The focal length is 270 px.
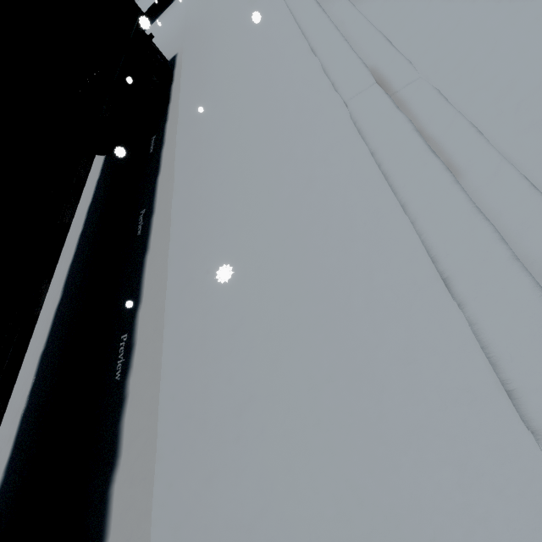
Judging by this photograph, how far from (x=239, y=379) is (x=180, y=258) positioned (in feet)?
5.50

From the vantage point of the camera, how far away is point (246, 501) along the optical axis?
1.75 meters

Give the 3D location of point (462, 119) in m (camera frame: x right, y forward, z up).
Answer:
(1.58, 2.23, 1.24)

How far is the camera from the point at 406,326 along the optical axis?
5.49 ft

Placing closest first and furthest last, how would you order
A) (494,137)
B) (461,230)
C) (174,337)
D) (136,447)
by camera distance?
(461,230) < (494,137) < (174,337) < (136,447)

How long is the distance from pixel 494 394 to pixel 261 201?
2347 millimetres

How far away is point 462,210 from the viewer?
1.74 metres

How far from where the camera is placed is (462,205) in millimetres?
1746

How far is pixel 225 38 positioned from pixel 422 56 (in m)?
4.36

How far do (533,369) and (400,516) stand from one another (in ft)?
3.16

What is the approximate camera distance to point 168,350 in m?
2.67

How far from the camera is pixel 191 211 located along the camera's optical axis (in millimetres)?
3484

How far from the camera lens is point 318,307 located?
6.61 ft

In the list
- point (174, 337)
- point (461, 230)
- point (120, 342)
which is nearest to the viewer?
point (461, 230)

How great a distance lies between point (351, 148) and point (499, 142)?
110cm

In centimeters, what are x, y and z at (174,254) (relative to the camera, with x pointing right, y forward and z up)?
(-117, 329, 20)

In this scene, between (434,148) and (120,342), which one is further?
(120,342)

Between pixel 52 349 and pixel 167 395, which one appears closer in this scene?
pixel 167 395

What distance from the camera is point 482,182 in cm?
196

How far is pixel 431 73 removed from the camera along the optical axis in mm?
2709

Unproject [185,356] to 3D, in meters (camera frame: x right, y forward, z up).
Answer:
(-0.80, 2.52, -0.79)

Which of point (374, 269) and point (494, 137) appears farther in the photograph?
point (494, 137)

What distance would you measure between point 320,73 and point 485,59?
1627mm
